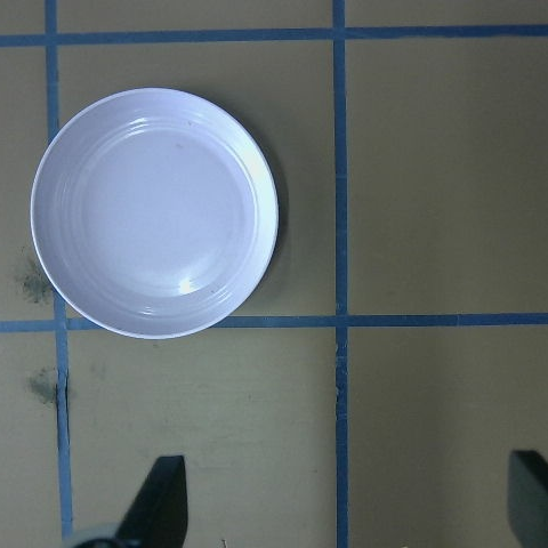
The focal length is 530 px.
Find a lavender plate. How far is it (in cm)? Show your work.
Pixel: (153, 212)
Endpoints: (154, 88), (154, 338)
Apparent size = 338 - 88 = 250 px
Physical size ≈ 20.0 cm
Distance = focal length * physical size / apparent size = 530 * 20.0 / 250 = 42.4 cm
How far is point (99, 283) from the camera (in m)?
0.445
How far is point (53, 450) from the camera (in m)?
0.458
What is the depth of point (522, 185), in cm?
44.1
